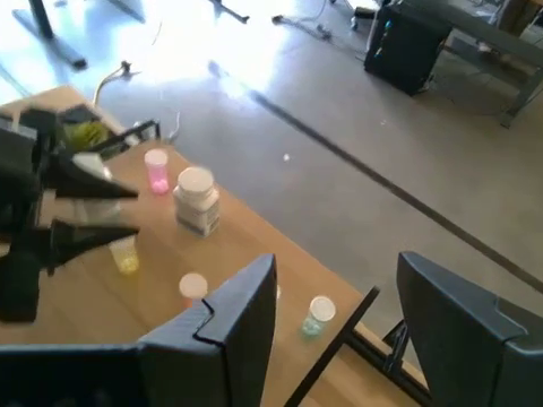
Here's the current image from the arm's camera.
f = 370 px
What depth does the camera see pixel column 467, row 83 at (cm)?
293.1 cm
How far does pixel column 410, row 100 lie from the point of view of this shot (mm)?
2657 mm
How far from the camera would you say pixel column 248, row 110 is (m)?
2.338 m
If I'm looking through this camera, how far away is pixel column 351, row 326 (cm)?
41.5 cm
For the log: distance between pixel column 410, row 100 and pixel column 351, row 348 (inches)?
98.2 in
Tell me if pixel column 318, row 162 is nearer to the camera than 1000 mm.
No
